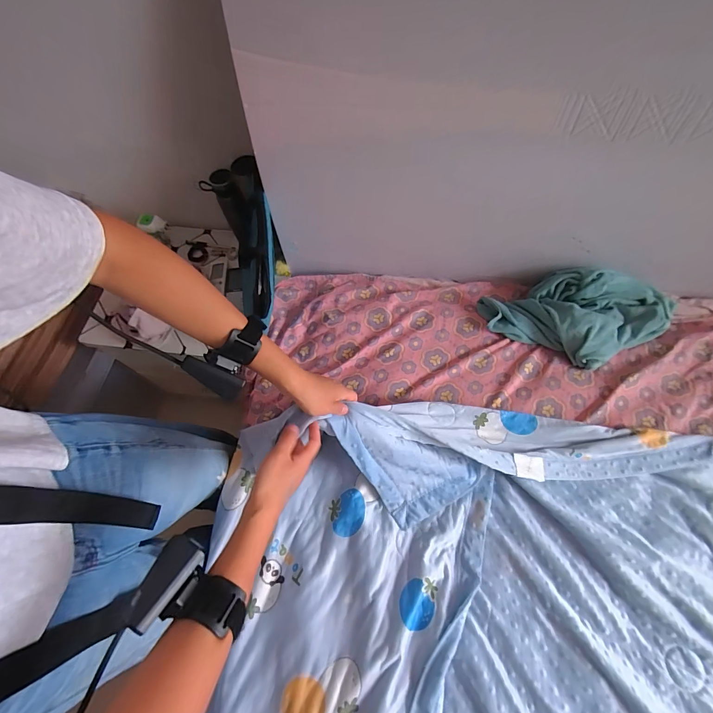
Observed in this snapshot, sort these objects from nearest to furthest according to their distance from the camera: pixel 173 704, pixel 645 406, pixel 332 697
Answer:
pixel 173 704 < pixel 332 697 < pixel 645 406

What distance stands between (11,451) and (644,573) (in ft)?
2.84

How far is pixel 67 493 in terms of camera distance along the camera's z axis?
0.36 metres

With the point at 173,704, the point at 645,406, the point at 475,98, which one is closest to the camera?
the point at 173,704

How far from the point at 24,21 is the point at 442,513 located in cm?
122.1

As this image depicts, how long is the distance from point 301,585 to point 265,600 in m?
0.07

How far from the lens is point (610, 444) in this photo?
0.63 meters

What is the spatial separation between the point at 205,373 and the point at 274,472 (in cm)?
13.5

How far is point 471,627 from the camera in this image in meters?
0.55

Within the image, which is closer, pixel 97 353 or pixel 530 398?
pixel 530 398

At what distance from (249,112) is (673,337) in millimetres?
956

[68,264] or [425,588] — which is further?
[425,588]

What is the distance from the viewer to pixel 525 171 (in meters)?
0.62

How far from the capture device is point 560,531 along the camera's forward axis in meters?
0.61

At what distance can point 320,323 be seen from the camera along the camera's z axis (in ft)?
2.62

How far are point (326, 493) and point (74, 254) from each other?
53.8 centimetres

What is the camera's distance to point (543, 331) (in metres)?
0.71

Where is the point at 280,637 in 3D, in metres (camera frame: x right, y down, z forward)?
(-0.121, 0.449, 0.555)

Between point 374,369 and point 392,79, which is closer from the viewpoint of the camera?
point 392,79

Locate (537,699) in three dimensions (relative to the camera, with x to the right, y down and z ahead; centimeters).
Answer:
(26.9, 51.0, 51.6)

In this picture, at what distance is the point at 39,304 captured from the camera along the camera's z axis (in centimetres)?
27.4

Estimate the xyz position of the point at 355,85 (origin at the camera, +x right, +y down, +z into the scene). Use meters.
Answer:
(-0.002, -0.431, 0.553)

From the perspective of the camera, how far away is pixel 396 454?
0.54 meters
